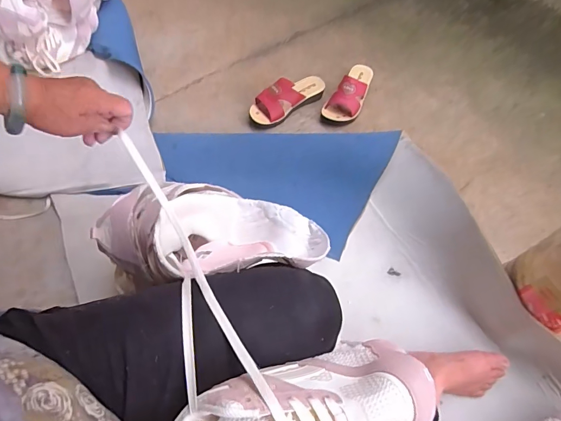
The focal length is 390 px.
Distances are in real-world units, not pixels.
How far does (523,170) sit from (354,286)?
22.00 inches

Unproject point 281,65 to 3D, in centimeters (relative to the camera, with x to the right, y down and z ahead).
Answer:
(0.4, -40.1, 108.4)

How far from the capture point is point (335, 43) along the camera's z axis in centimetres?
113.5

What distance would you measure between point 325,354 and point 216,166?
0.581m

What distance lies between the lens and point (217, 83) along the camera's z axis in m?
1.063

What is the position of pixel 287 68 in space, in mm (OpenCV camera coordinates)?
(19, -391, 1078)

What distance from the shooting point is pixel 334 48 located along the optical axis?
112.3 cm

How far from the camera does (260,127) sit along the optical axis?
0.987 metres

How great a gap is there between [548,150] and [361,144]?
1.797ft

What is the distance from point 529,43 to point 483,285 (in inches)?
35.45

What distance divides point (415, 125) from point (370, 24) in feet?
1.366

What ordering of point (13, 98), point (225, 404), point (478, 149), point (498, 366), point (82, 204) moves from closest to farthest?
point (225, 404), point (13, 98), point (498, 366), point (82, 204), point (478, 149)

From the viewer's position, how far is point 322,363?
1.174 ft

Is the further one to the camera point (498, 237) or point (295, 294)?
point (498, 237)

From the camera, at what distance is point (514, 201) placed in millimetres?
924

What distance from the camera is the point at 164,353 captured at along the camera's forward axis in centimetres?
34.0

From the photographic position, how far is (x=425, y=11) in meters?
1.299

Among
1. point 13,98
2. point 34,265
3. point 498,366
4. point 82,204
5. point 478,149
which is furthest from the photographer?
point 478,149

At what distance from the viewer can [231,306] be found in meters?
0.365

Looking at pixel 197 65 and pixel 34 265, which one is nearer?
pixel 34 265

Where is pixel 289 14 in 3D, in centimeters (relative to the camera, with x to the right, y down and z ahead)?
(3.1, -63.7, 126.9)

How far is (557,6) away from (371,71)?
78.7 cm

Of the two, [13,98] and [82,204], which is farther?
[82,204]
